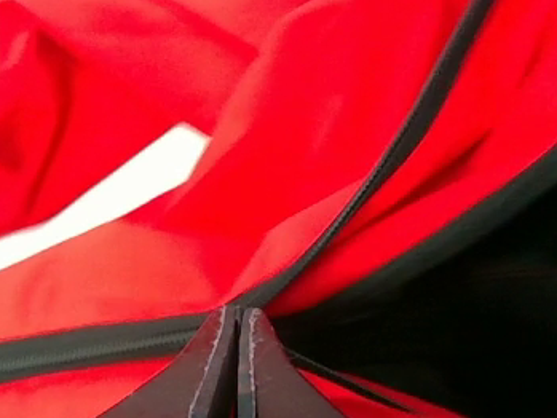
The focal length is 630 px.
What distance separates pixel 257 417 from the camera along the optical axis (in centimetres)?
8.3

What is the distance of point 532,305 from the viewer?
20.5 cm

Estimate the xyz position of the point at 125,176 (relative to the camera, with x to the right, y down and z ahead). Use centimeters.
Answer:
(-9.3, -2.0, 37.9)

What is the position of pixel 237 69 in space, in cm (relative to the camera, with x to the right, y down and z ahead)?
(-2.0, -6.6, 30.1)

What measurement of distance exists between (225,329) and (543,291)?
124 mm

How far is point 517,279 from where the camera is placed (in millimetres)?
206

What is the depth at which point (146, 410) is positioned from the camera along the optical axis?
83 mm

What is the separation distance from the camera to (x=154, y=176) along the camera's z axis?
1.209ft

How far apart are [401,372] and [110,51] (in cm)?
22.0

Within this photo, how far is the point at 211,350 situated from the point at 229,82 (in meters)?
0.211

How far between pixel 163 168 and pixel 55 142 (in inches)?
2.99

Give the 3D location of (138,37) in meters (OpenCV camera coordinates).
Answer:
(-0.073, -0.088, 0.328)

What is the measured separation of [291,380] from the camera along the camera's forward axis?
97 mm

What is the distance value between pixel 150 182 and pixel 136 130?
1.36 inches

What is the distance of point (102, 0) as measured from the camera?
34.0 centimetres

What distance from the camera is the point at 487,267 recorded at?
211 mm

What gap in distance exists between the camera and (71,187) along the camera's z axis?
0.393 meters
